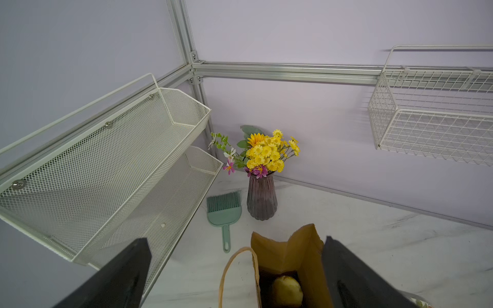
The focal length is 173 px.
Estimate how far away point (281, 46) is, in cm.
43.5
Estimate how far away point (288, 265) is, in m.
0.362
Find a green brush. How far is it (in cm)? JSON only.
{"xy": [224, 210], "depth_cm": 61.1}
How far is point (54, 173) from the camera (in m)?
0.273
